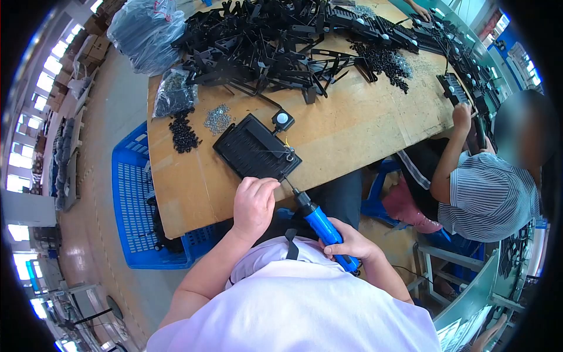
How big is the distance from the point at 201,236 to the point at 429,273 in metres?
1.518

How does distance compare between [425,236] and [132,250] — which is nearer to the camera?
[132,250]

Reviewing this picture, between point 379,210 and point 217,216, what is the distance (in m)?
0.911

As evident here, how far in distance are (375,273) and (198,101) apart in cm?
66.2

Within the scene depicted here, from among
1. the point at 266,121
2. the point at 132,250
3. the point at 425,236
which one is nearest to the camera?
the point at 266,121

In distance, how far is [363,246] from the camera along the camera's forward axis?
0.340 meters

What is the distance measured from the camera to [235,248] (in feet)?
1.074

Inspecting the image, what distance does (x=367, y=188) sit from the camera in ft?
3.359

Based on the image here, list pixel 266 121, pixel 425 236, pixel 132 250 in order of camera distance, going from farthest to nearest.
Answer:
pixel 425 236
pixel 132 250
pixel 266 121

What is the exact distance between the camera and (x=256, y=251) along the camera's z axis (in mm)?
412

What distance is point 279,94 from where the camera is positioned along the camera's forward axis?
0.444m

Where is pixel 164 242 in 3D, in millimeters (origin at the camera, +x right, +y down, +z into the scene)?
(-590, 322, 745)

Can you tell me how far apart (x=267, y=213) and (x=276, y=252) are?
0.095 meters

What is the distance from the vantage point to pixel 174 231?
0.429 meters

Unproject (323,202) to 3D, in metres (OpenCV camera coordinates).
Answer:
(0.115, 0.062, 0.466)

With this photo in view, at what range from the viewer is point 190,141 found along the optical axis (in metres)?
0.451

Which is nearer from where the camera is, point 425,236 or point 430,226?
point 430,226

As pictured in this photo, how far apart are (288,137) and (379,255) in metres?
0.353

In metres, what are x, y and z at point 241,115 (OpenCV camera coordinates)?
(-0.100, -0.166, 0.447)

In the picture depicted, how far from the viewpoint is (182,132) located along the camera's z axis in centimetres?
45.8

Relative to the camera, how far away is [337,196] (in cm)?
45.8

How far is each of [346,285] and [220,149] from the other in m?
0.394

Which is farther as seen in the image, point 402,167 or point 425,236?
point 425,236
